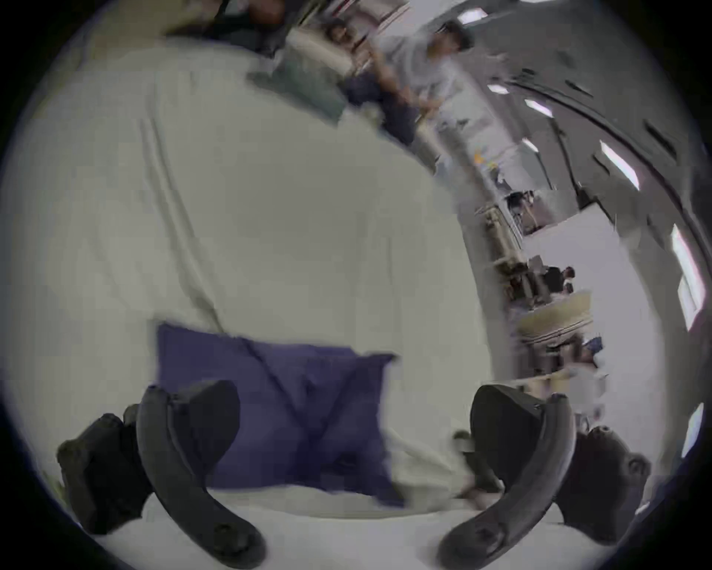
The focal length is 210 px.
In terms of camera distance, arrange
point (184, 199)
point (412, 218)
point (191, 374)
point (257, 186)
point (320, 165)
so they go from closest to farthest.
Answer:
point (191, 374), point (184, 199), point (257, 186), point (320, 165), point (412, 218)

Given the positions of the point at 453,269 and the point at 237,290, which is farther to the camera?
the point at 453,269

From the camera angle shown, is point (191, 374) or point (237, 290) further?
point (237, 290)

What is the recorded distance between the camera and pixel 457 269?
2.530 feet

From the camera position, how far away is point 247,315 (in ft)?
0.833

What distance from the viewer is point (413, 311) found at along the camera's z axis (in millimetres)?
479

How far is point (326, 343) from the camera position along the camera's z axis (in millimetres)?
315

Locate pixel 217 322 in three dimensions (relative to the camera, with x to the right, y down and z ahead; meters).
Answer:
(-0.173, 0.047, 0.224)

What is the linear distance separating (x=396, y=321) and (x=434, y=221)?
21.62 inches

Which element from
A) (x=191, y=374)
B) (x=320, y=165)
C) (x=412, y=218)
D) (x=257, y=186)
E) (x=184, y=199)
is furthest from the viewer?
(x=412, y=218)

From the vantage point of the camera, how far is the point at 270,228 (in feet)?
1.049

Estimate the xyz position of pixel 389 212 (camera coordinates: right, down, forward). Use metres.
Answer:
(0.096, -0.208, 0.580)

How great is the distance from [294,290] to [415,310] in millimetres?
299

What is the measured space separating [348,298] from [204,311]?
0.233 m

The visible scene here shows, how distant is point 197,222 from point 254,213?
9.6 cm

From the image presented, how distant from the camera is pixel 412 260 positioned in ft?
1.848

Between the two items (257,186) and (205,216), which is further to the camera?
(257,186)

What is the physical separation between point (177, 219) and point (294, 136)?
0.368 m

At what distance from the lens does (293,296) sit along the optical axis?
0.307 m

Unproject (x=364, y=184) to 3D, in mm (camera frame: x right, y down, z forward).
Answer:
(24, -283, 551)

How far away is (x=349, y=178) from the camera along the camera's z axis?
0.515 metres

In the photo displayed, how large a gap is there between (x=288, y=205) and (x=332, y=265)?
0.139 m

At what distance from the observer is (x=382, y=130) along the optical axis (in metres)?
1.016
